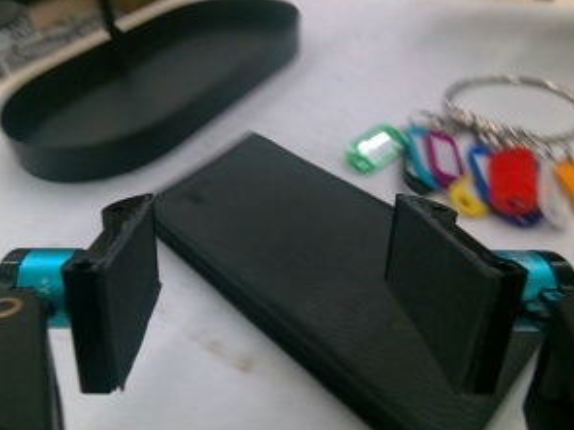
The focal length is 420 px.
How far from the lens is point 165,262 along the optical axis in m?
0.222

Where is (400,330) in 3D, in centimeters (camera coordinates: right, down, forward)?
(4.7, 4.8, 18.1)

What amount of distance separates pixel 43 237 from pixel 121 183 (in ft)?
0.197

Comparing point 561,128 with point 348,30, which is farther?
point 348,30

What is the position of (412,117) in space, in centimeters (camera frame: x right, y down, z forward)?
(8.8, -7.0, 31.3)

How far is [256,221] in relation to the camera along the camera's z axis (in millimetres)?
221

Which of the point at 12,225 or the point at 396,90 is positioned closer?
the point at 12,225

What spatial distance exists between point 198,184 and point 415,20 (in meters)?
0.323

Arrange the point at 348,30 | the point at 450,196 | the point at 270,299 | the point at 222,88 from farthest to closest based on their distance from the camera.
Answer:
1. the point at 348,30
2. the point at 222,88
3. the point at 450,196
4. the point at 270,299

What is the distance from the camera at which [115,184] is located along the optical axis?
0.887ft

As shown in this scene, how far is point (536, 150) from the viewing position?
26.5cm

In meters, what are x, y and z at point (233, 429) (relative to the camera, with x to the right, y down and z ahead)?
(-0.021, 0.084, 0.162)

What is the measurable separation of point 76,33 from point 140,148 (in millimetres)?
2372

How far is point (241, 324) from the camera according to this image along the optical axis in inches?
7.65

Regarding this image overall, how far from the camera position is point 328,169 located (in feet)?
0.898

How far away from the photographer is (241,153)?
0.258 metres

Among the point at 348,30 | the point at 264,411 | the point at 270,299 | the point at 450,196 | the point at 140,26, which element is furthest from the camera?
the point at 348,30

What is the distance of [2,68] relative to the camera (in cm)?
158.4

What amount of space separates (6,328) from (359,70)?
1.164 feet

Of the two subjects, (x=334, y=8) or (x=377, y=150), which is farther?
(x=334, y=8)

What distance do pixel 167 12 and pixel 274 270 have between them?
349 millimetres

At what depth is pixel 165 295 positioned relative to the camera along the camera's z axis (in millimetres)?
207

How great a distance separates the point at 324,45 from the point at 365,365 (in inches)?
12.85
